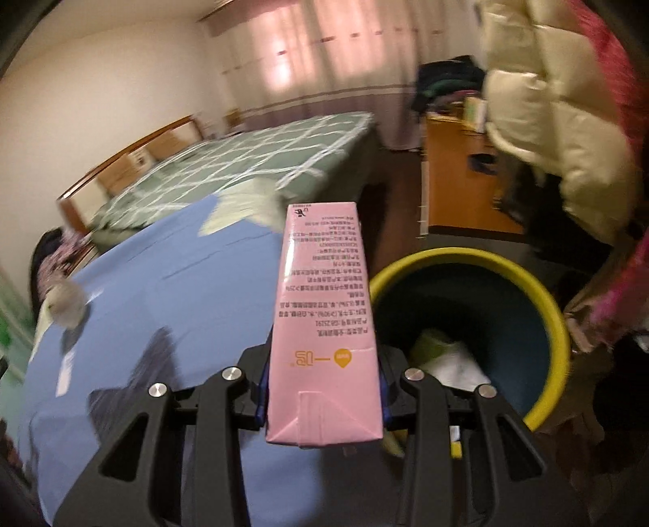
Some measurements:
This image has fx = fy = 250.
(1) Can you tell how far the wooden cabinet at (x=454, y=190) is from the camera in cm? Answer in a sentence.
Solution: The depth of the wooden cabinet at (x=454, y=190) is 62.4 cm.
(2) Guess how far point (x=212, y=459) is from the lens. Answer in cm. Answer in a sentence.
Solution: The depth at point (x=212, y=459) is 4.1 cm.
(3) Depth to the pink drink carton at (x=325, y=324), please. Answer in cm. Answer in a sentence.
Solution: The picture puts the pink drink carton at (x=325, y=324) at a depth of 9.3 cm.
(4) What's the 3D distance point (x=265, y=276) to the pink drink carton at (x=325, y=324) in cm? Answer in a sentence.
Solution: From point (x=265, y=276) to the pink drink carton at (x=325, y=324) it is 15.8 cm.
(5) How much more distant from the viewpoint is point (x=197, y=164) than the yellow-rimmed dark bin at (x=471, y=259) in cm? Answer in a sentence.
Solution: The distance from the camera to point (x=197, y=164) exceeds that to the yellow-rimmed dark bin at (x=471, y=259) by 148.1 cm.
